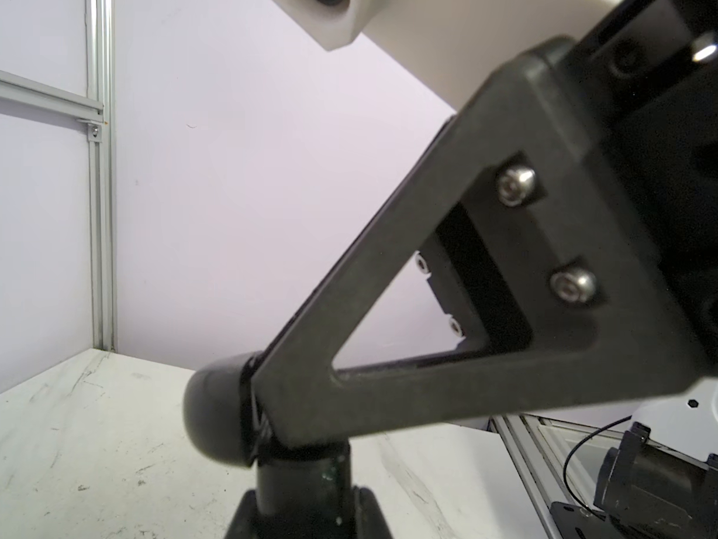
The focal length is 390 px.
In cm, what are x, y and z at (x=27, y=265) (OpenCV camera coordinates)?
(-50.0, -0.6, 53.8)

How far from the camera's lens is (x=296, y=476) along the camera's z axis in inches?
2.91

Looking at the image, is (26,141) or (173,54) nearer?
(26,141)

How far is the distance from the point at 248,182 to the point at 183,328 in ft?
0.931

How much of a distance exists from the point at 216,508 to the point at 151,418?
7.34 inches

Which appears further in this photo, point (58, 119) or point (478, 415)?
point (58, 119)

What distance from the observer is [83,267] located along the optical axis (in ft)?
2.146

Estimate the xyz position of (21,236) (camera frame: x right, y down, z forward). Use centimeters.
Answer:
(-49.4, -4.5, 52.2)

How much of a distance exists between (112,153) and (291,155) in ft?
1.060

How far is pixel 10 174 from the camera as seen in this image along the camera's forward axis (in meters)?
0.498

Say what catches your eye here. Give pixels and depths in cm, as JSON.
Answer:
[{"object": "black charging case", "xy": [300, 477], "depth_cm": 7.4}]

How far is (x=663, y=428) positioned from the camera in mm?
349

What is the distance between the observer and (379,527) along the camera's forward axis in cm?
7.8

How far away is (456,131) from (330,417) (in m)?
0.057

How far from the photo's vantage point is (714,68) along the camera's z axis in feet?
0.218

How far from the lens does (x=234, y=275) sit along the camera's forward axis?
686mm

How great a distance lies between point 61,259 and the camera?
600 mm

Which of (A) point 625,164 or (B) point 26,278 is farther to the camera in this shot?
(B) point 26,278
